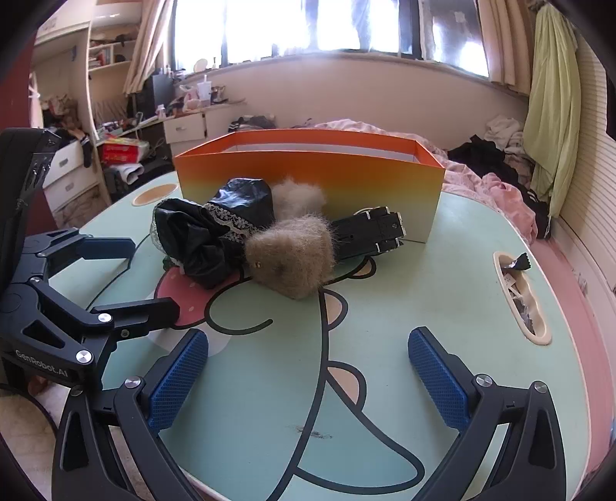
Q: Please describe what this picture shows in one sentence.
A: A robotic gripper is positioned over a light green table with a cartoon design, on which an orange and yellow box, a fuzzy brown object, and some black items rest in a cluttered bedroom.
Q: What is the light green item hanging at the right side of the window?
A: A piece of fabric
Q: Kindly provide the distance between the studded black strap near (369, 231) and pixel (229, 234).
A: Around 3.6 inches, point to point.
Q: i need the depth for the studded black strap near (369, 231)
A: Close to 6.1 inches.
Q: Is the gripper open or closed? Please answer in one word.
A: Open
